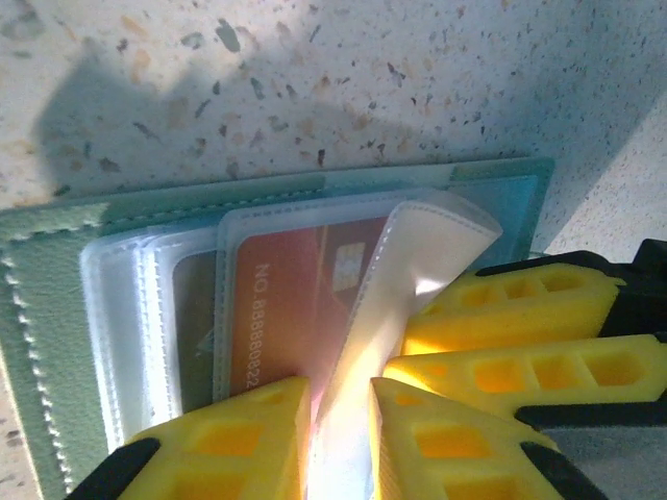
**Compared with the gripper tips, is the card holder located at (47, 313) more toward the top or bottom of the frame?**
The card holder located at (47, 313) is nearer the top of the frame than the gripper tips.

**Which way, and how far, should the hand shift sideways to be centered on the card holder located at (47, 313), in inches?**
Approximately 1.8 in to the left.

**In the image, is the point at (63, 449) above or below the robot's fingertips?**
In the image, the point at (63, 449) is below the robot's fingertips.

